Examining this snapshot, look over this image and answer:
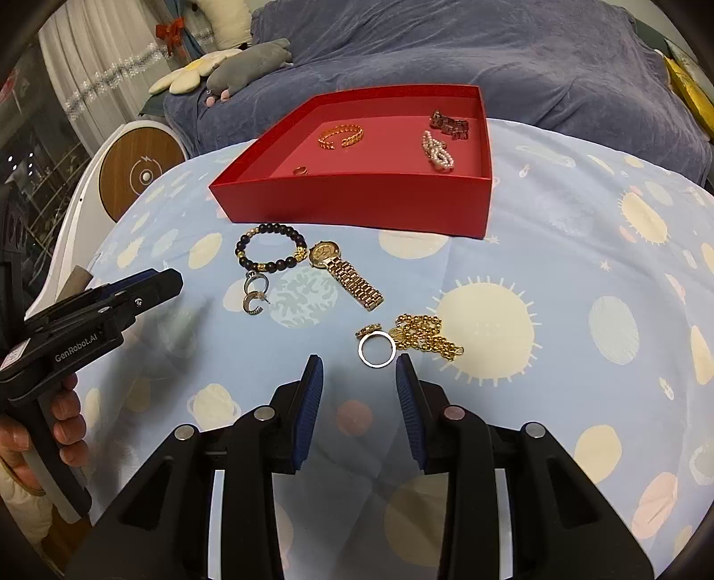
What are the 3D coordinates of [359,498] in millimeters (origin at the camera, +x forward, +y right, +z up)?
(105, 1, -101)

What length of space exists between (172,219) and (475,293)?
38.2cm

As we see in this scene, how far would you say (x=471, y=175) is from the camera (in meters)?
0.220

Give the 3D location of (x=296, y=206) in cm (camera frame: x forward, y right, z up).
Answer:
(21.2, -4.9, 6.7)

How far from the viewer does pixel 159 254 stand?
0.271 metres

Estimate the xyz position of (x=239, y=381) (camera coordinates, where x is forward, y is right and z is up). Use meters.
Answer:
(0.156, -0.075, -0.058)

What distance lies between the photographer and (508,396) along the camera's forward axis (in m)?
0.117

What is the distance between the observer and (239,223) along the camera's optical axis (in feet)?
0.838

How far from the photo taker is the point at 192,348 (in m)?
0.179

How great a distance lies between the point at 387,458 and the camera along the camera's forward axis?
4.52 inches

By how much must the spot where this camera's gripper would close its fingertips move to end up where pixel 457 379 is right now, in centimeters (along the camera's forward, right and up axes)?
(0.1, 5.1, -1.0)

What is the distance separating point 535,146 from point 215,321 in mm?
356

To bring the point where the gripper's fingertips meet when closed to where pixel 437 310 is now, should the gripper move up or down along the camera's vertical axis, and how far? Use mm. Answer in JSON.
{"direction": "up", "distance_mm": 25}

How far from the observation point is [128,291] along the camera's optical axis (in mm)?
118

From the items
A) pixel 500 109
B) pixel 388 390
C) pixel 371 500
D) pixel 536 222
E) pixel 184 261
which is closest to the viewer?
pixel 371 500

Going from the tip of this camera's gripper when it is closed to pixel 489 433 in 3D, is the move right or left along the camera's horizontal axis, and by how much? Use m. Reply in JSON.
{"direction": "right", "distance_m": 0.036}

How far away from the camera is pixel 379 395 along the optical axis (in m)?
0.135

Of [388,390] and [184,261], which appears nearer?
[388,390]

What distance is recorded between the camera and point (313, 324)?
0.557 feet

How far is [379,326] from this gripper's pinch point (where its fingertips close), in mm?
32

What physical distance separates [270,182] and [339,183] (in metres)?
0.060

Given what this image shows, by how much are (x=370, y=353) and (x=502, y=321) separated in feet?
0.258

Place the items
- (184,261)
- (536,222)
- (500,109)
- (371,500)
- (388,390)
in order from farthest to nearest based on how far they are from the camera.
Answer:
(500,109)
(184,261)
(536,222)
(388,390)
(371,500)

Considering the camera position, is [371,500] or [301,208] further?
[301,208]

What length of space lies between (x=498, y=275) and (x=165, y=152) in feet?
4.255

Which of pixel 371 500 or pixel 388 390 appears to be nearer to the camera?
pixel 371 500

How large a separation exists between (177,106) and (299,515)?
1.425 metres
